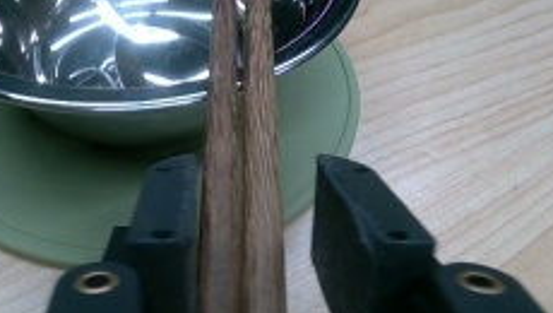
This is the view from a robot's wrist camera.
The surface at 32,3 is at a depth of 18 centimetres.
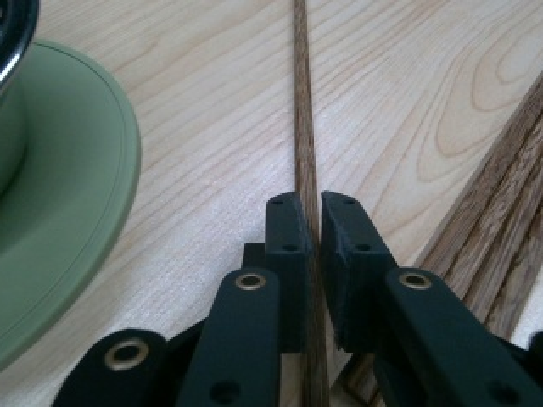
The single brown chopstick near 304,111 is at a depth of 14 centimetres.
